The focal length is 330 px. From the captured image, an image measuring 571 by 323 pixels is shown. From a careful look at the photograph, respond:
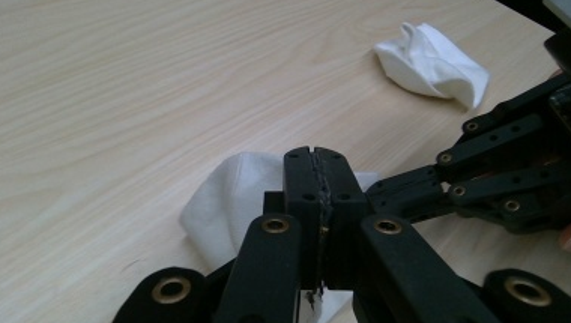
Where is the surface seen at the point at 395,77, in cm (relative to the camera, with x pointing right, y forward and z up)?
(9.1, 26.7, 6.9)

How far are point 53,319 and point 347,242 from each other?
0.459 feet

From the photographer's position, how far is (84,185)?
17.8 centimetres

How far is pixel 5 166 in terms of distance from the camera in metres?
0.18

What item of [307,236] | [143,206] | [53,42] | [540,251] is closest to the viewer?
[307,236]

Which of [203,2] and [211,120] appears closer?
[211,120]

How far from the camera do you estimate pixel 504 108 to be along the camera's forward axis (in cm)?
16.8

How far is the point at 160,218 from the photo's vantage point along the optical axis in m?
0.17

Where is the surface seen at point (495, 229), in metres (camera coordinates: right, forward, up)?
(0.132, 0.205, -0.043)

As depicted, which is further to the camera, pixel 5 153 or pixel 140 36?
pixel 140 36

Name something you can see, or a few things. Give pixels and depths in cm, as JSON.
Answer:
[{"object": "bunched sock", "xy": [430, 62], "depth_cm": 26.4}]

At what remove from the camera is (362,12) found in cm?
33.9

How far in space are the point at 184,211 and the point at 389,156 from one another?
0.14 m

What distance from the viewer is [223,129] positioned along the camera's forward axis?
0.709ft

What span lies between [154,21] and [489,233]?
0.30 metres

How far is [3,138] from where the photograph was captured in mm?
186

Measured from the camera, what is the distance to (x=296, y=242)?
2.58 inches

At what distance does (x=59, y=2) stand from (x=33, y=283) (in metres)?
0.23
